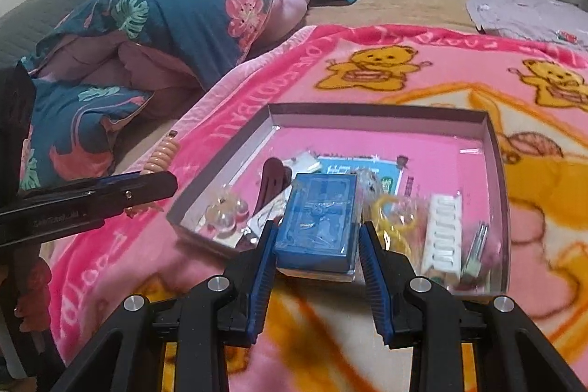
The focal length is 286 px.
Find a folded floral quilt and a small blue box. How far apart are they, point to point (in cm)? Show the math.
Folded floral quilt: pixel (172, 30), depth ≈ 44.9 cm
Small blue box: pixel (316, 220), depth ≈ 10.8 cm
Offset in the image plane ≈ 38.3 cm
Depth offset = 44.9 - 10.8 = 34.1 cm
Total distance = √(offset in the image plane² + depth offset²) = √(38.3² + 34.1²) = 51.3 cm
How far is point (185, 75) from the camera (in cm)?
58.3
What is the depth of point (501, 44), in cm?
50.0
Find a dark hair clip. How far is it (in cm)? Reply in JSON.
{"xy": [271, 179], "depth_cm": 28.6}
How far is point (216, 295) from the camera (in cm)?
7.2
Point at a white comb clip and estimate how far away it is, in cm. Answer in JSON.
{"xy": [444, 237], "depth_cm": 18.4}
